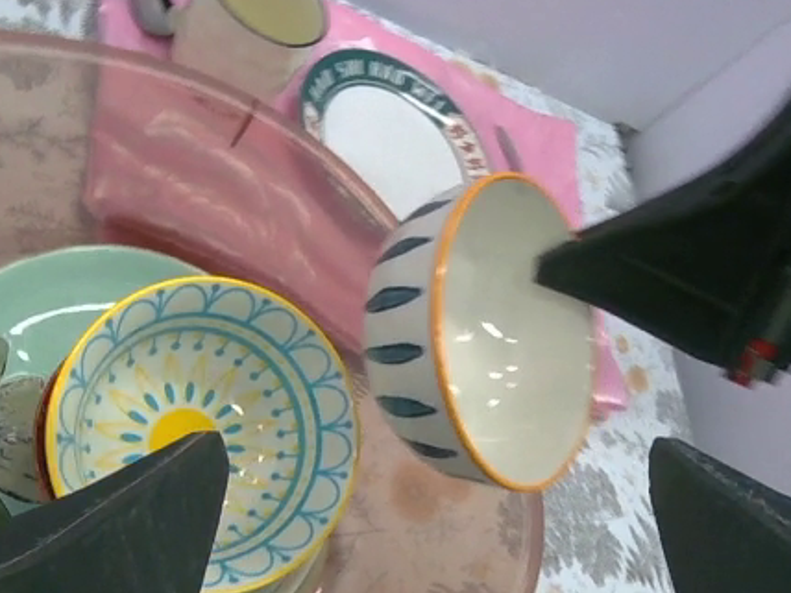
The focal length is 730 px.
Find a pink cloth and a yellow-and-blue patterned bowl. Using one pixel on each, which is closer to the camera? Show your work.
Pink cloth: pixel (224, 235), depth: about 48.6 cm
Yellow-and-blue patterned bowl: pixel (191, 355), depth: about 31.2 cm
Comparison: 31.2 < 48.6
Answer: yellow-and-blue patterned bowl
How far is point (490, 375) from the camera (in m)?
0.285
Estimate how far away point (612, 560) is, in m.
0.629
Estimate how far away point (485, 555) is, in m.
0.546
